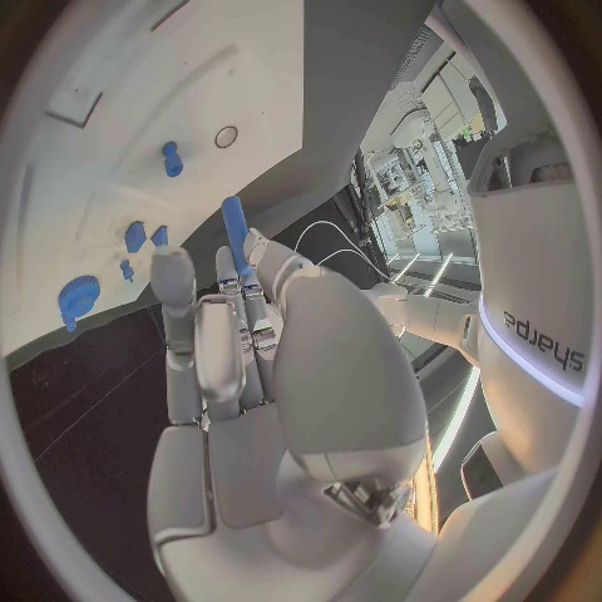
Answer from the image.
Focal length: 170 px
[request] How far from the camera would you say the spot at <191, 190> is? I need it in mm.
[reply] 152 millimeters
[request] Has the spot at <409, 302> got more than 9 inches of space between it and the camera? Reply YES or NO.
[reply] YES
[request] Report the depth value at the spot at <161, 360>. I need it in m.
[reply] 0.676 meters
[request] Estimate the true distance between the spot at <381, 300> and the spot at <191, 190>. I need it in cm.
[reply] 44.1 centimeters
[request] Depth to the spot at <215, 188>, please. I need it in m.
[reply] 0.181 meters
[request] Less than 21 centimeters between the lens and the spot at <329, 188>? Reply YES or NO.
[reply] NO
